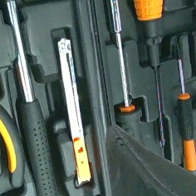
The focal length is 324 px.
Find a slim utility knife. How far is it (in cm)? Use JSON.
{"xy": [72, 111], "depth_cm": 25.8}
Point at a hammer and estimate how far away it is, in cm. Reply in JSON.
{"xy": [21, 60], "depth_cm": 23.9}
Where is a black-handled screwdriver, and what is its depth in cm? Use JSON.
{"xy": [120, 61], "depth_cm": 27.3}
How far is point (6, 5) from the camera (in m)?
0.228
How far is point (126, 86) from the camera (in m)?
0.281
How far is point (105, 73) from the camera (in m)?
0.262
